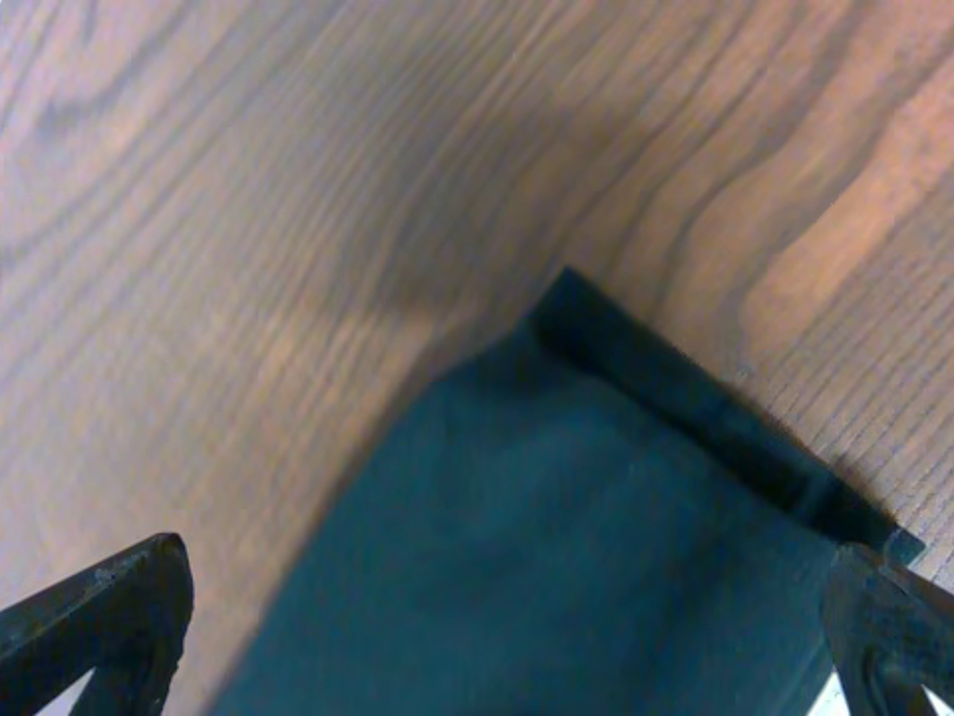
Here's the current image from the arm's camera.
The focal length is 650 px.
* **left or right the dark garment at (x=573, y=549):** right
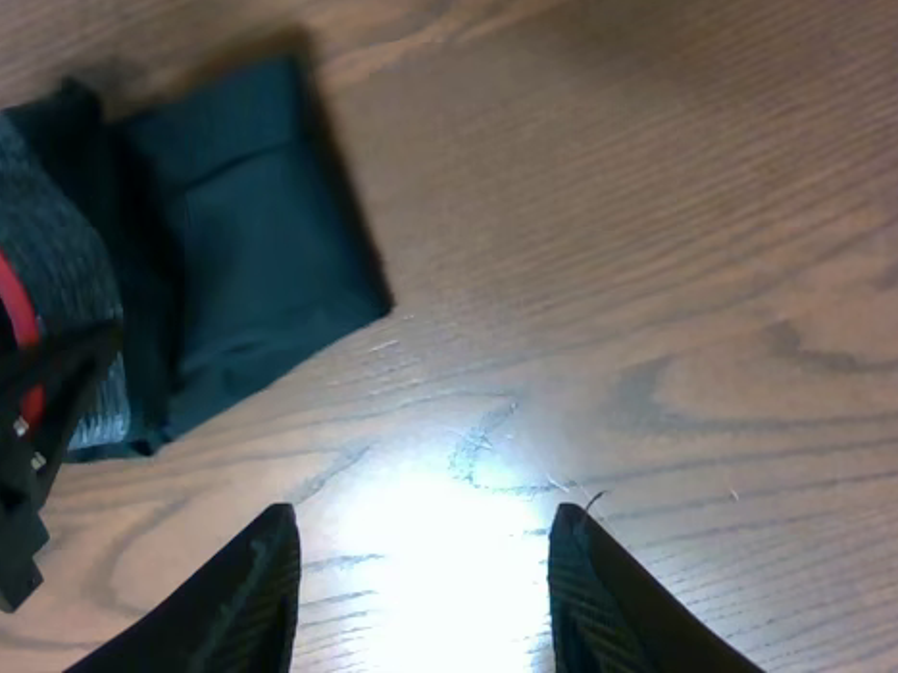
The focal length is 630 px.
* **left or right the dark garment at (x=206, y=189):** left
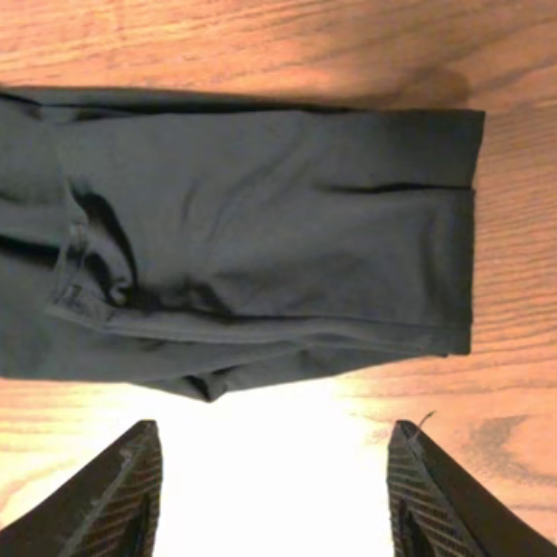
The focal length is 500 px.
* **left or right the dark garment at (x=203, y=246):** left
